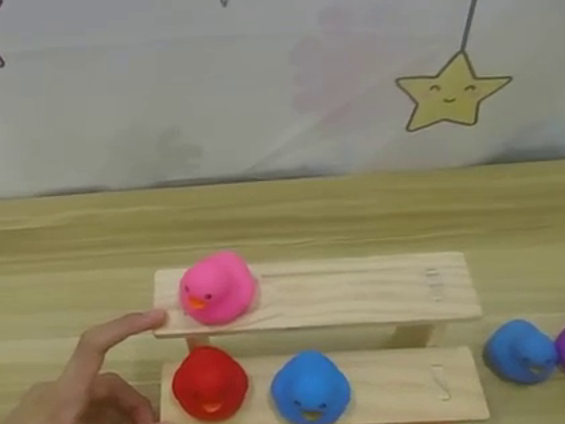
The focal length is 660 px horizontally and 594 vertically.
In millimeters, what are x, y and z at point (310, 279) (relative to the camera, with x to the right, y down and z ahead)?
(17, 49, 427)

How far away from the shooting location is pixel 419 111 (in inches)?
23.33

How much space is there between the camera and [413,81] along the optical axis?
57.5 cm

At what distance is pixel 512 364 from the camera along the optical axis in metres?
0.489

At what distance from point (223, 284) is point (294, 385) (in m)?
0.078

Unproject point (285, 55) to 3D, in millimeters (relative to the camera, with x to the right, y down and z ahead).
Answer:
(0, -142, 565)

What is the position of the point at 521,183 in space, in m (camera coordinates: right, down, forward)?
(0.209, -0.026, 0.631)

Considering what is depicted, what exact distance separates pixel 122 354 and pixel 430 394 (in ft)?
0.798

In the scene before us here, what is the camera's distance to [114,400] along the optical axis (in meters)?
0.430

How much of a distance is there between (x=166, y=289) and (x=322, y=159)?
11.14 inches

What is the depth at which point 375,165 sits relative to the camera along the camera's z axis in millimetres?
662

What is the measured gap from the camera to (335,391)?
0.375 meters

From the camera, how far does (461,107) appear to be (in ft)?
1.940

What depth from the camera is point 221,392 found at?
1.229ft

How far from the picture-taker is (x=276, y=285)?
425mm

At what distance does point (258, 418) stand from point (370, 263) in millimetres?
132
